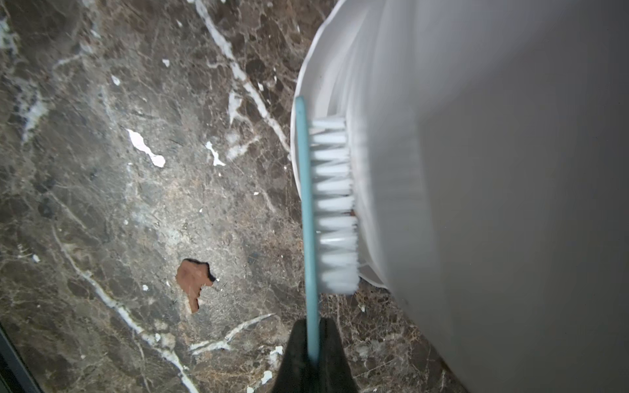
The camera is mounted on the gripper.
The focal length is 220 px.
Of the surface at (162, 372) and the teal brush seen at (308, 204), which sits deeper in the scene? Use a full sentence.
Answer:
Of the surface at (162, 372) and the teal brush seen at (308, 204), the more distant from the viewpoint is the surface at (162, 372).
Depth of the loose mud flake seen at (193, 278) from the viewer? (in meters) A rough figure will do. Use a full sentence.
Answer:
Seen from the camera, the loose mud flake seen at (193, 278) lies at a depth of 0.17m.
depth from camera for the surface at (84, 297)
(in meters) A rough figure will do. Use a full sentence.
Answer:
Relative to the camera, the surface at (84, 297) sits at a depth of 0.16m.
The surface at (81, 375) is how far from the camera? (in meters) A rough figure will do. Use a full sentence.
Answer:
From the viewpoint of this photo, the surface at (81, 375) is 0.17m away.
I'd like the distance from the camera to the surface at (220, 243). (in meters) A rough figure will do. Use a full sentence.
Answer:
The surface at (220, 243) appears at a camera distance of 0.17m.
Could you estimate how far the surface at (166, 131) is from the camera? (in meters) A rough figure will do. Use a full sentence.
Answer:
The surface at (166, 131) lies at roughly 0.15m from the camera.
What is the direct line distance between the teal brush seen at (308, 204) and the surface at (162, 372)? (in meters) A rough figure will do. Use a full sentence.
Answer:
The 3D distance between the teal brush seen at (308, 204) and the surface at (162, 372) comes to 0.20m.
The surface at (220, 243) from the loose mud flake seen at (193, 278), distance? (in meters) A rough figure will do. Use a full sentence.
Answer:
A string stretched from the surface at (220, 243) to the loose mud flake seen at (193, 278) would measure 0.03m.
